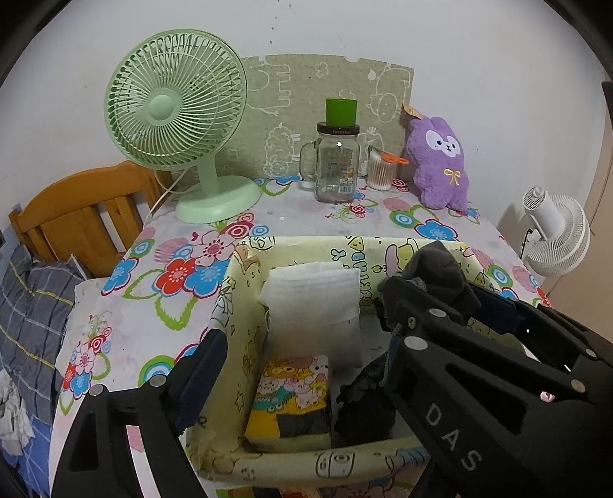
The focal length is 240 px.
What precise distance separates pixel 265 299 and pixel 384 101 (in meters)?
0.49

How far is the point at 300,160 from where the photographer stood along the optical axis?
0.51 meters

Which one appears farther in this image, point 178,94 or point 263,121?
point 263,121

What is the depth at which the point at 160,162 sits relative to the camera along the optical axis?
28.8cm

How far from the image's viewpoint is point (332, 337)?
166 millimetres

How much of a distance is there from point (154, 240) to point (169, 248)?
5.2cm

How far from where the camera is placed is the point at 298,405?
12.5 centimetres

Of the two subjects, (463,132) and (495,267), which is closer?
(495,267)

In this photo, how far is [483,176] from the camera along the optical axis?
533mm

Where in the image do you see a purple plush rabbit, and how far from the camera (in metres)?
[439,163], 0.400 metres

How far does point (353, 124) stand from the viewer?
35.6cm

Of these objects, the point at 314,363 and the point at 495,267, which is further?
the point at 495,267

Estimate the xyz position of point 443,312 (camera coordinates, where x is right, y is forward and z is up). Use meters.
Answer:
(0.052, 0.078, -0.023)

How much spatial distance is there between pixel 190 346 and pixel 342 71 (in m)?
0.54

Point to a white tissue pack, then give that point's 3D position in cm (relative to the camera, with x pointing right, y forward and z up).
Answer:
(313, 303), at (0.5, 16.3, -3.8)

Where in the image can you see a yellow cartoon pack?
[291, 397]

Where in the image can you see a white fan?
(558,229)

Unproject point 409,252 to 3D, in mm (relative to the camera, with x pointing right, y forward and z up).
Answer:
(83, 180, -2)

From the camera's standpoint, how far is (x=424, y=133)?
41.2 centimetres

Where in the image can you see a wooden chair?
[79, 218]

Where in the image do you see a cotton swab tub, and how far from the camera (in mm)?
(381, 173), 458 mm

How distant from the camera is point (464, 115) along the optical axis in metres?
0.43

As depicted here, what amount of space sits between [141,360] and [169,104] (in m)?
0.30
